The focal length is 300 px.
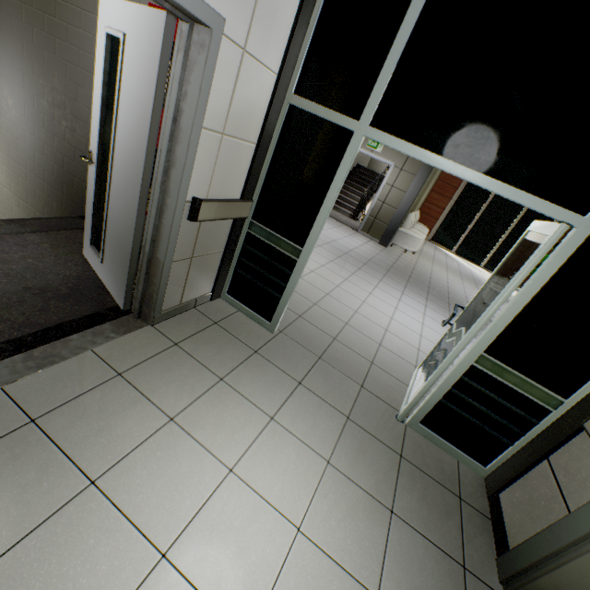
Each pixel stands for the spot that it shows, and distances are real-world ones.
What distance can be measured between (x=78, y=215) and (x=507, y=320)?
15.9 feet

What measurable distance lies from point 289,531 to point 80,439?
4.14 ft

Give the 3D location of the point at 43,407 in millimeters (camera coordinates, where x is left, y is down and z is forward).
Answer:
(1433, 639, 1683)

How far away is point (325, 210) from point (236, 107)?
1.00 m

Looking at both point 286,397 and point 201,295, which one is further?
point 201,295

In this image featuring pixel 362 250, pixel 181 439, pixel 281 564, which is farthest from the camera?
pixel 362 250

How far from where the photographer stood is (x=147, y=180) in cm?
205

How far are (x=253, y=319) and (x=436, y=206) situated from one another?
1324cm

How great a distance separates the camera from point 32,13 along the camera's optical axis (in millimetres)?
3227

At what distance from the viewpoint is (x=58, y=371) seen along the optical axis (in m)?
1.88

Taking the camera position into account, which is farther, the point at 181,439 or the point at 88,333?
the point at 88,333

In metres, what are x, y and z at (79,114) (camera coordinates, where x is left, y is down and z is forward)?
(2.44, -2.04, 3.34)

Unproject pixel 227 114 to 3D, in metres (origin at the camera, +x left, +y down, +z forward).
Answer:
(0.46, -1.23, 2.02)

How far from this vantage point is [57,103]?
345cm

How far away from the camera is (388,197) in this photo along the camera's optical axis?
8633mm

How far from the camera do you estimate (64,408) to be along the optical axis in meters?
1.72

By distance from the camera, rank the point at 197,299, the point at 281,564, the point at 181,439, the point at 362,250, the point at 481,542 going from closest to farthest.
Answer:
the point at 281,564 → the point at 181,439 → the point at 481,542 → the point at 197,299 → the point at 362,250

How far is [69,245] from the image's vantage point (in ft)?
9.93

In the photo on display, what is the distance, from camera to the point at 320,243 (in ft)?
21.7

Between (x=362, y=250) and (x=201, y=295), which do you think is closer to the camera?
(x=201, y=295)

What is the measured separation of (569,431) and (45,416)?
330 cm

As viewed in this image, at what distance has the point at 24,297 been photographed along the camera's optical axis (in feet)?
7.43

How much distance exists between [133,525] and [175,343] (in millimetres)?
1291
